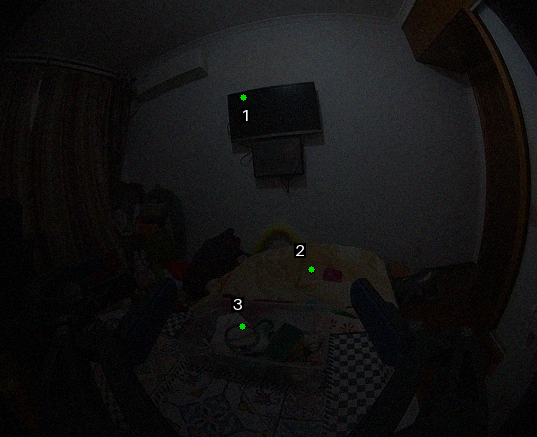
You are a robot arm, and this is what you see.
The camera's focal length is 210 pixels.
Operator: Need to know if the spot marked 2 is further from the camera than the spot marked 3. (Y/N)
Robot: Y
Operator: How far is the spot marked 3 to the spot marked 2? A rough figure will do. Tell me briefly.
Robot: Just about 593 mm.
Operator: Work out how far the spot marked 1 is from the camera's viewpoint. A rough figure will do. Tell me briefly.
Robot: Maybe 1483 mm.
